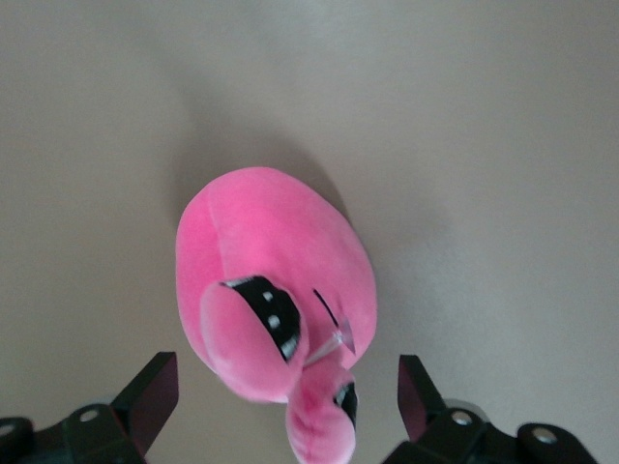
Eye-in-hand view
Query: please estimate depth for the floppy ear seen at 319,435
Result: 18.5 cm
Query: please estimate depth for the point at 504,188
Result: 30.6 cm
Query: please estimate depth for the point at 184,426
Result: 43.7 cm
Query: please estimate depth for the point at 275,159
Result: 31.4 cm
Query: please estimate depth for the point at 570,278
Result: 33.0 cm
Query: please estimate depth for the point at 516,347
Result: 35.9 cm
